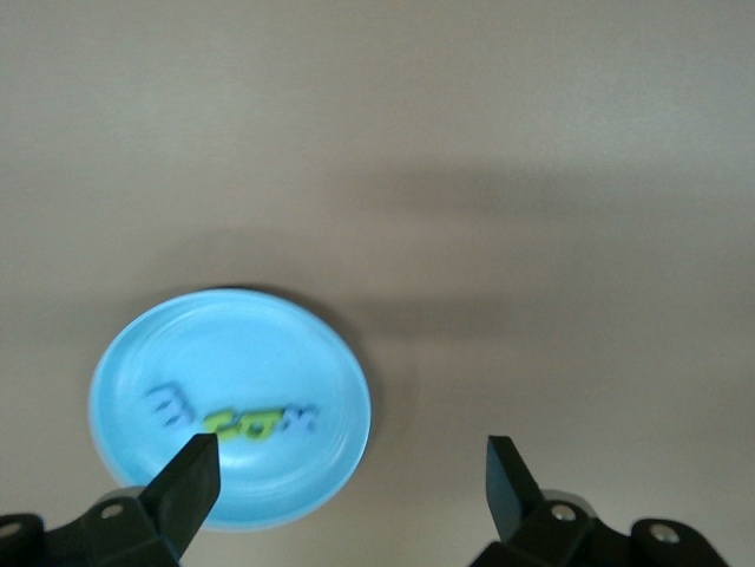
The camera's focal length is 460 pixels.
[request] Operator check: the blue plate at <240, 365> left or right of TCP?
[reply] Left.
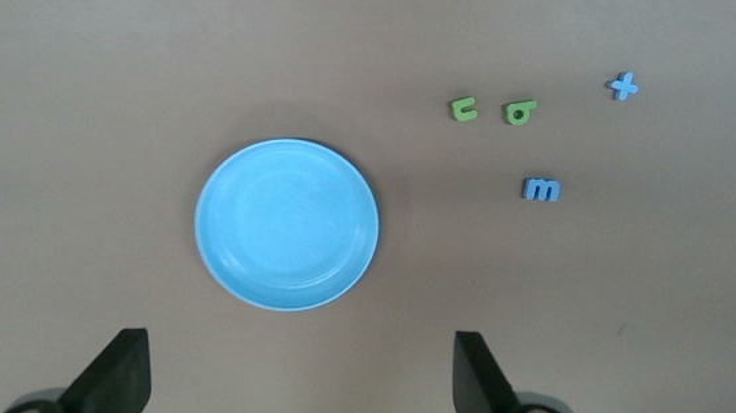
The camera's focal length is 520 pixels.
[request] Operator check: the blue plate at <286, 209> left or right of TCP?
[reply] Left.
